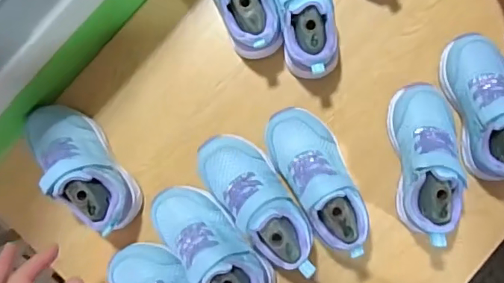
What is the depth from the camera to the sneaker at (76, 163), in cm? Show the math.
Opposite edges: (38, 108), (119, 230)
Real span parallel to the image plane ≈ 15.2 cm
Span in the image = sqrt((119 - 38)^2 + (230 - 108)^2) = 146 px
Focal length ≈ 490 px
Distance = focal length * real span / span in the image = 490 * 15.2 / 146 = 51.0 cm
